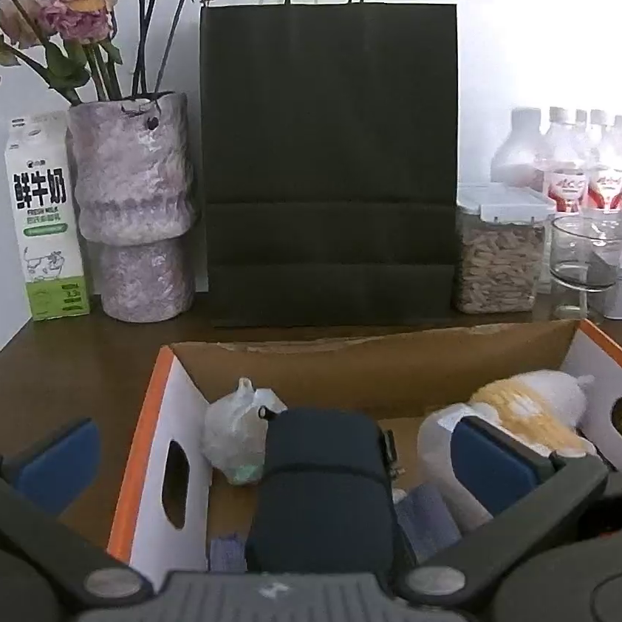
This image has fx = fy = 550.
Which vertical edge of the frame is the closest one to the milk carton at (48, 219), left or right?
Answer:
left
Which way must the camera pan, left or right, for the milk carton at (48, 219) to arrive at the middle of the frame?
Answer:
left
